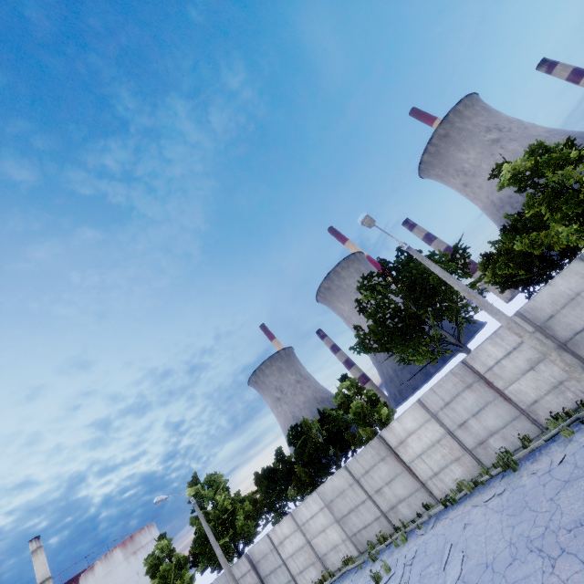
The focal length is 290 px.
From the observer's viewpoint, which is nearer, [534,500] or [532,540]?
[532,540]

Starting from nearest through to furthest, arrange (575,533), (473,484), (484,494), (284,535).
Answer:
(575,533)
(484,494)
(473,484)
(284,535)

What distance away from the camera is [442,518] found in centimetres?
1224

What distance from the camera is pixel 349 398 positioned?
21.4 meters

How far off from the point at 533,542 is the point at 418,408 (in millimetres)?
6656

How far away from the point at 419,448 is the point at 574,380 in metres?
7.08

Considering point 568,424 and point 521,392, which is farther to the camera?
point 521,392

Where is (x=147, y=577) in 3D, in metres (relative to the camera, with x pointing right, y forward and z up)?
(-25.23, 50.94, -49.74)

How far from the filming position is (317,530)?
17.4m

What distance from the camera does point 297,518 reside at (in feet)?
59.7

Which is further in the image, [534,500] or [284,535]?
[284,535]

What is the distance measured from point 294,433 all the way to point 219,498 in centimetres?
969

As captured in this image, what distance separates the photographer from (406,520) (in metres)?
14.5

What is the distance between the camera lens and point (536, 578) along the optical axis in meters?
6.66

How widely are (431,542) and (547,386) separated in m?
7.62

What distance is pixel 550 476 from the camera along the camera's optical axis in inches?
358

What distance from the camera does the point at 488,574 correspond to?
309 inches

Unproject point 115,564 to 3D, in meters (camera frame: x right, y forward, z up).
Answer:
(-30.61, 50.62, -47.22)

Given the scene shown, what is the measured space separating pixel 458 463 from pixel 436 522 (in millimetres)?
2600

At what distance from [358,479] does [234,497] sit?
22347mm

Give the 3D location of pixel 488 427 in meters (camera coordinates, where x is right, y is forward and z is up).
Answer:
(8.45, 12.55, -5.83)

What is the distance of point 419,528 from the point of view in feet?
41.8

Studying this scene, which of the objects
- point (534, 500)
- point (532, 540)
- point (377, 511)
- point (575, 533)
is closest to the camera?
point (575, 533)
